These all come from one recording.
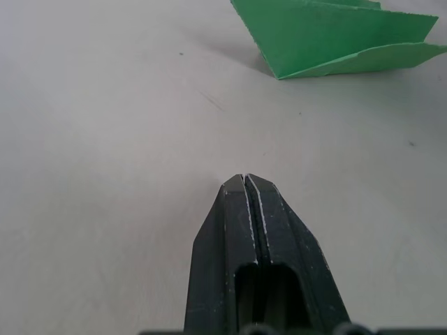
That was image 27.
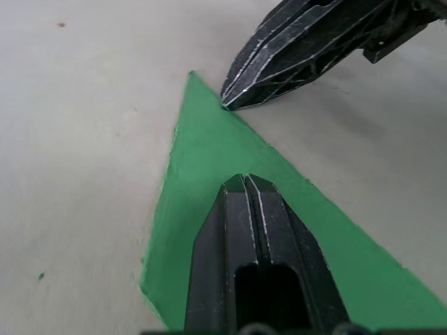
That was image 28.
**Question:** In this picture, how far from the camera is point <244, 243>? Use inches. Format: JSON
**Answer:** {"value_in": 2.4}

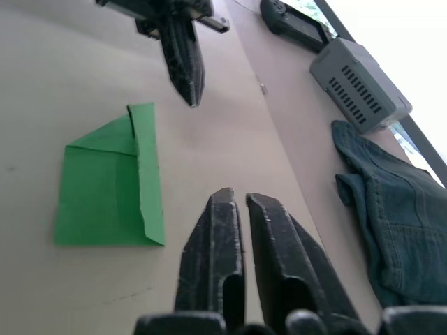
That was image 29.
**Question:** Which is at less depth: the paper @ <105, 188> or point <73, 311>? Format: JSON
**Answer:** {"value": "point <73, 311>"}

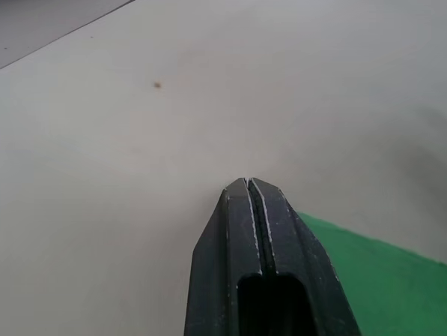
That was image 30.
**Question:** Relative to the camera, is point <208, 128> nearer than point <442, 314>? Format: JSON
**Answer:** {"value": false}

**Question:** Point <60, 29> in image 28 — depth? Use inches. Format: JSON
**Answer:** {"value_in": 5.8}

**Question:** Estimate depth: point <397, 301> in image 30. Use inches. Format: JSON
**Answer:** {"value_in": 3.3}

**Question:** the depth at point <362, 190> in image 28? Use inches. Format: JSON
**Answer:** {"value_in": 4.4}

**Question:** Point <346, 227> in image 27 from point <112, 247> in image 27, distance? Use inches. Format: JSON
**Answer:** {"value_in": 3.5}

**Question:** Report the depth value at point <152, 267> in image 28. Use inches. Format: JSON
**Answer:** {"value_in": 3.4}

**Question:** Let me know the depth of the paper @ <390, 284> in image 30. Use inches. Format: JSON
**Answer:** {"value_in": 3.4}

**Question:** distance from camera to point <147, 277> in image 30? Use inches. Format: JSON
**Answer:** {"value_in": 3.4}

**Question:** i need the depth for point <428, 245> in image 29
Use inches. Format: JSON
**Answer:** {"value_in": 12.6}

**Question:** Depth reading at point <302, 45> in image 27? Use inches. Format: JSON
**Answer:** {"value_in": 5.7}

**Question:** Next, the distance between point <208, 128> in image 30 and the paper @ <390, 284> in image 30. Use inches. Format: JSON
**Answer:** {"value_in": 3.3}

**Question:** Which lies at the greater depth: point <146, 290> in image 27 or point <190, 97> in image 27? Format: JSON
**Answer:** {"value": "point <190, 97> in image 27"}

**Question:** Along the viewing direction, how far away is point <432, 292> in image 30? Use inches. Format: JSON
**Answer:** {"value_in": 3.4}

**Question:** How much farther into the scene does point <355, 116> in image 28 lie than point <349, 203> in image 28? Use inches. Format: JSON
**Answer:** {"value_in": 1.0}

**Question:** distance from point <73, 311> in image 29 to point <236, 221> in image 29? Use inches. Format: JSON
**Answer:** {"value_in": 5.2}

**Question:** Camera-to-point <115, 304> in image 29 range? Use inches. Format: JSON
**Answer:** {"value_in": 6.4}

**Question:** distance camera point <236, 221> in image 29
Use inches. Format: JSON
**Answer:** {"value_in": 2.9}

